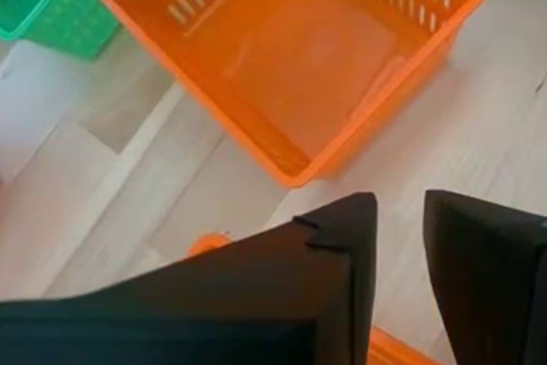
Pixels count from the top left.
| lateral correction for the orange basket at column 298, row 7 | 3.8 centimeters to the left. |
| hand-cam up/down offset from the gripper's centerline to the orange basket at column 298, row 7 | 2.2 centimeters up. |
